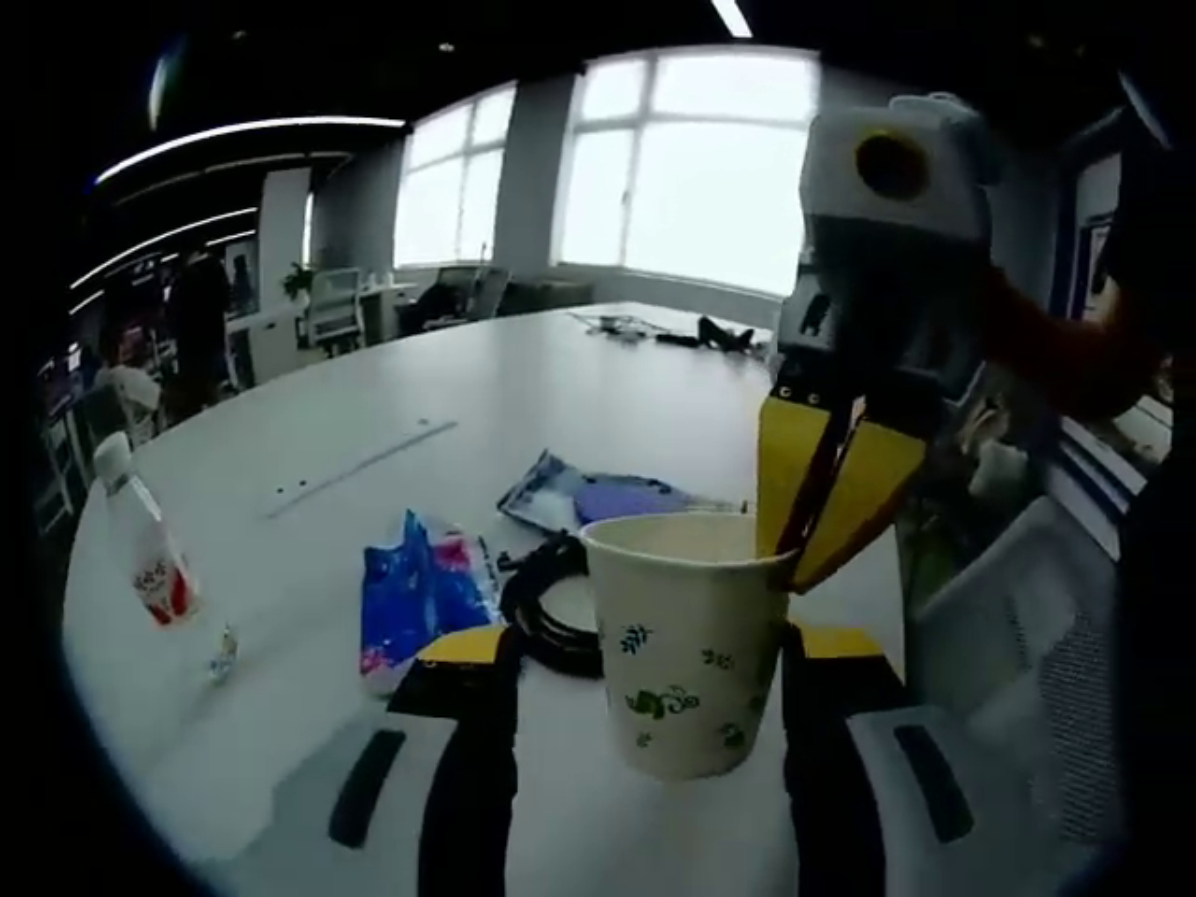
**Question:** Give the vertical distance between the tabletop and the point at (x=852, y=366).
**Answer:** The point at (x=852, y=366) is 21 cm above the tabletop.

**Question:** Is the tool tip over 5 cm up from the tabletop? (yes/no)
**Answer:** yes

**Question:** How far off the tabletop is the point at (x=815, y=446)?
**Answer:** The point at (x=815, y=446) is 19 cm above the tabletop.

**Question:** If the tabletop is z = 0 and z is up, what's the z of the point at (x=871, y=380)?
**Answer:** Measured up from the tabletop, the point at (x=871, y=380) is at 20 cm.

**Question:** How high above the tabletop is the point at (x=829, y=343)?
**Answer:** Measured up from the tabletop, the point at (x=829, y=343) is at 21 cm.

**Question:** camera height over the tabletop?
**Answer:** The lens's height over the tabletop is 22 cm.

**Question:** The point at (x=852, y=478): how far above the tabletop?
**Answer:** The point at (x=852, y=478) is 18 cm above the tabletop.

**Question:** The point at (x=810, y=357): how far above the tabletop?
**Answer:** Measured up from the tabletop, the point at (x=810, y=357) is at 20 cm.

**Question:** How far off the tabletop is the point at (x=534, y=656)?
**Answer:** Measured up from the tabletop, the point at (x=534, y=656) is at 0 cm.

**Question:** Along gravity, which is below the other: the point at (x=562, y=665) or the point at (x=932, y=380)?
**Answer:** Of the point at (x=562, y=665) and the point at (x=932, y=380), the point at (x=562, y=665) is lower.

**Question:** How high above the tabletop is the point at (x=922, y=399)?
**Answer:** Measured up from the tabletop, the point at (x=922, y=399) is at 20 cm.

